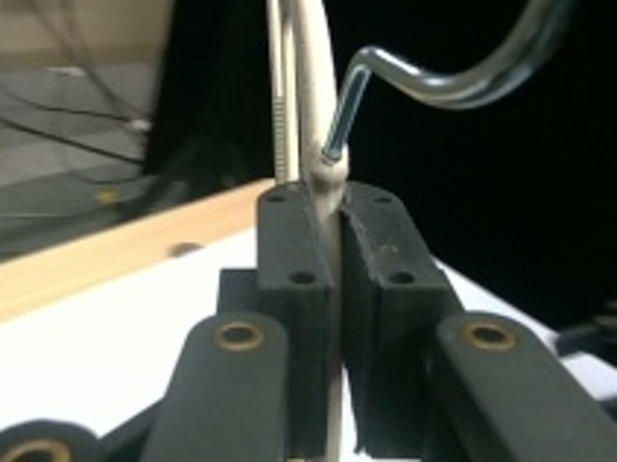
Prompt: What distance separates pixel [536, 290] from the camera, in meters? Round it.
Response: 1.13

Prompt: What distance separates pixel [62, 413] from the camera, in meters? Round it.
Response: 0.48

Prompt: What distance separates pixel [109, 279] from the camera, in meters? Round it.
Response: 0.64

